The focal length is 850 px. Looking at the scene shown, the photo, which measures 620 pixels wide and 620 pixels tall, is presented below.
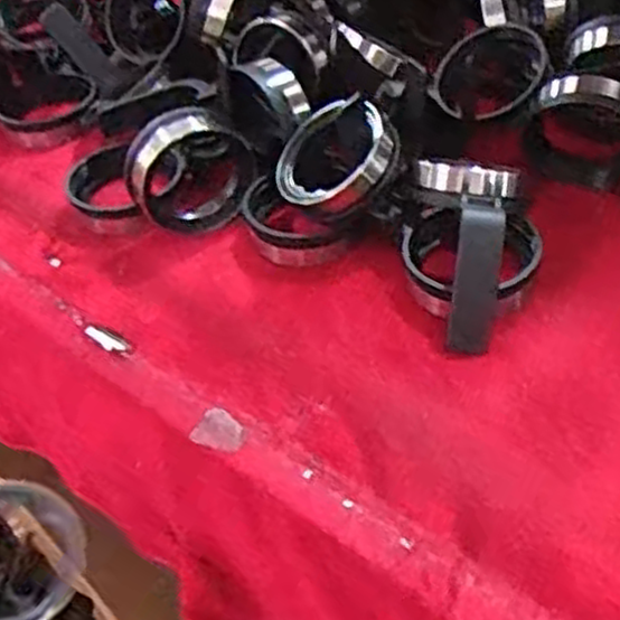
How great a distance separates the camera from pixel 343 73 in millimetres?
549

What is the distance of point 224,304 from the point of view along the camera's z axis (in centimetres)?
47.7

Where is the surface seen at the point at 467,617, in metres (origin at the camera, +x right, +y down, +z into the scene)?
(0.060, 0.117, 0.329)

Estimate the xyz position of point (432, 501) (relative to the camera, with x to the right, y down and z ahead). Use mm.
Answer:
(52, 82, 365)

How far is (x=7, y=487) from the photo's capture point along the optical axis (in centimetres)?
43.2

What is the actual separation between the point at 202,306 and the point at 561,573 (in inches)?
9.32

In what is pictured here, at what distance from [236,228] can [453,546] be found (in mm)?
243

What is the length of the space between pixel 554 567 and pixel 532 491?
36 mm

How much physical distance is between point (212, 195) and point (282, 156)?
2.32 inches

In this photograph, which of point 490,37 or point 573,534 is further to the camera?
point 490,37

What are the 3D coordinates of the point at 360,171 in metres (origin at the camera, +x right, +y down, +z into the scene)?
(0.027, -0.074, 0.454)

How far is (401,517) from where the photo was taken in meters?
0.361

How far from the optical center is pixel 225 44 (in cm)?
58.1

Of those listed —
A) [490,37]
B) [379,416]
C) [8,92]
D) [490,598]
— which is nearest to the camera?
[490,598]

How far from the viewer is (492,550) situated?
13.59 inches

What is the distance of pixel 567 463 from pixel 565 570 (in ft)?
0.168

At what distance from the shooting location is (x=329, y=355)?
0.437 meters

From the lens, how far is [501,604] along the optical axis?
0.329 m

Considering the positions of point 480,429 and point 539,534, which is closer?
point 539,534

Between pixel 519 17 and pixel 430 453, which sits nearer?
pixel 430 453

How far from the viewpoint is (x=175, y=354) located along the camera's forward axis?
0.454m

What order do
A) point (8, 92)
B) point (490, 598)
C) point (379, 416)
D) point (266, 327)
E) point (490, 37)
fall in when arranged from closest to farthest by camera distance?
1. point (490, 598)
2. point (379, 416)
3. point (266, 327)
4. point (490, 37)
5. point (8, 92)

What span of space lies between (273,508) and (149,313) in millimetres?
142
